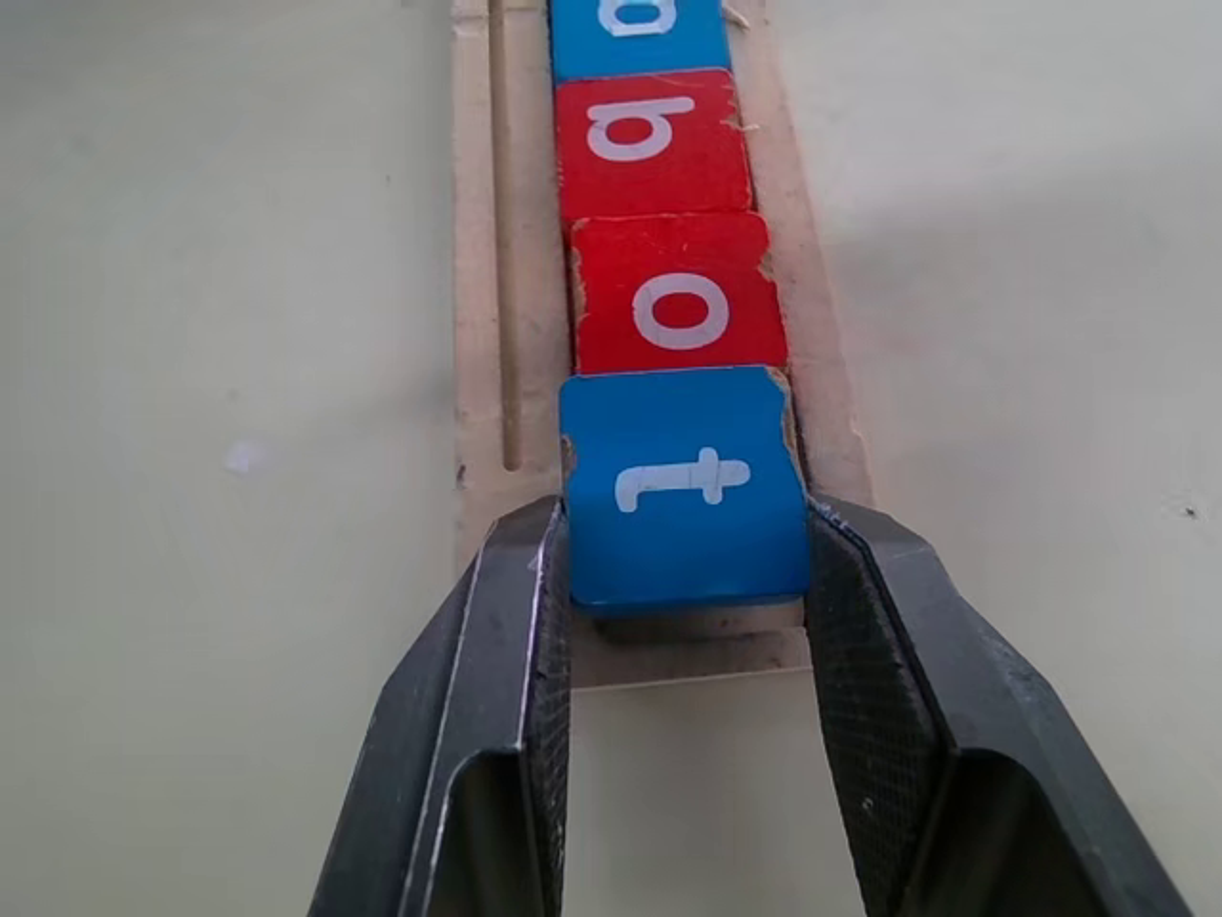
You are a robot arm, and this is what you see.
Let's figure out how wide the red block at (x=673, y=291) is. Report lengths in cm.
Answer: 3.0 centimetres
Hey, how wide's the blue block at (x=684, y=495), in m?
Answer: 0.030 metres
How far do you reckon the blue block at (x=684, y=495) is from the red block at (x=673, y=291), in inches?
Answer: 1.3 inches
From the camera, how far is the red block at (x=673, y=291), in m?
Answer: 0.111 metres
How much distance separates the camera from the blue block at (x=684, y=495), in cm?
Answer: 9.5 centimetres
